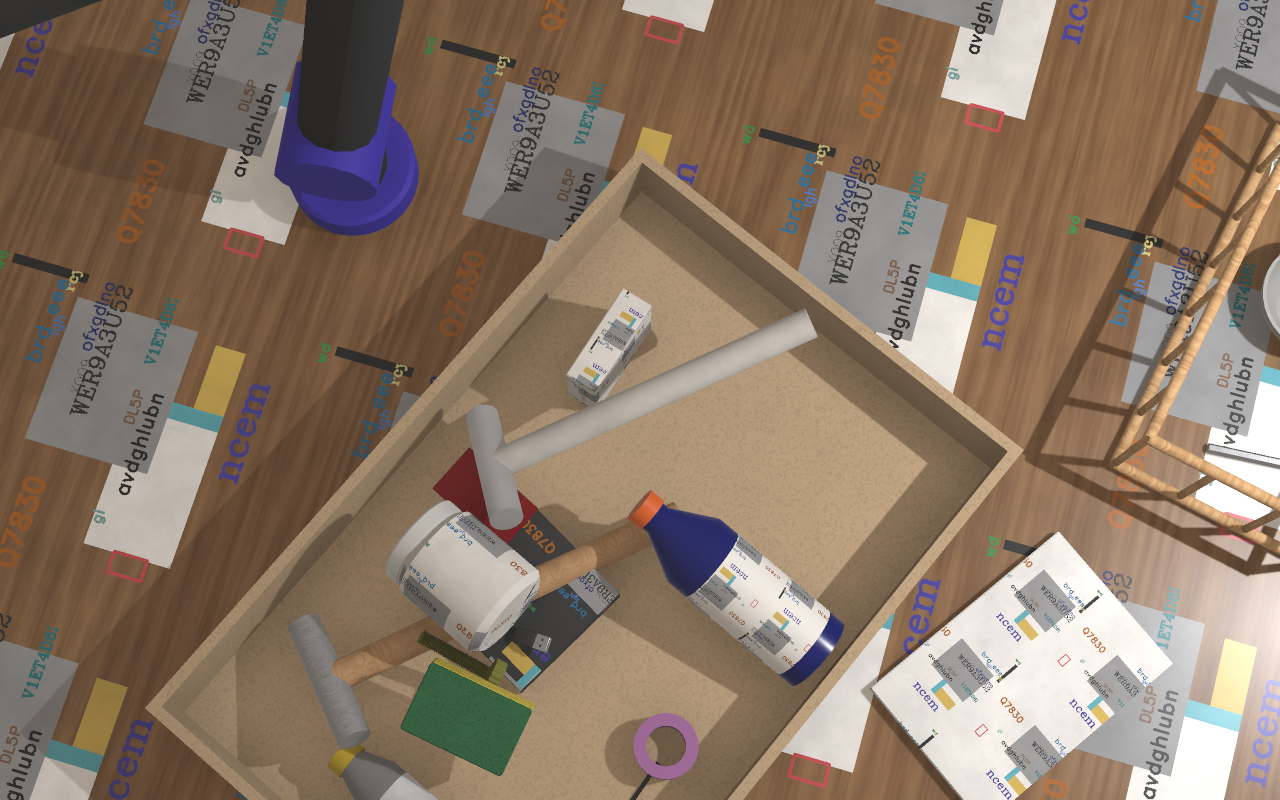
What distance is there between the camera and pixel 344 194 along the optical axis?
4.942ft

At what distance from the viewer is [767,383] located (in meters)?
1.558

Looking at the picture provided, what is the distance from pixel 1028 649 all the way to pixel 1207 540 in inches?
7.12

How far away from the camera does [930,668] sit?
1.497m

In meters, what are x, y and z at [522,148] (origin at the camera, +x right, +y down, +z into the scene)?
(-0.103, -0.220, 1.608)

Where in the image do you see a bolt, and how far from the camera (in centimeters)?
(464, 659), 145.6 centimeters

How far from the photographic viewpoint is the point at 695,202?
1.518 meters

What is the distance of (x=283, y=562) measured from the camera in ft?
4.757

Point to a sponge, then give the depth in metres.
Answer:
(467,716), 1.411 metres

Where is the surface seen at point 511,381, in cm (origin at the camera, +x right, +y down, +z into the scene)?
(-10.9, -1.6, 155.8)

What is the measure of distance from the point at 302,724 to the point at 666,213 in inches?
20.79

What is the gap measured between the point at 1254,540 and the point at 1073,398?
188 mm

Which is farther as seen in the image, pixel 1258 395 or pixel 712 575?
pixel 1258 395

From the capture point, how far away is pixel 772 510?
5.031 feet

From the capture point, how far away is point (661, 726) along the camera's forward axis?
1.475 meters

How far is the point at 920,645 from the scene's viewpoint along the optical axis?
1.512 m

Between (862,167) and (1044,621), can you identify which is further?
(862,167)

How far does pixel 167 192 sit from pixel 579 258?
0.365 m
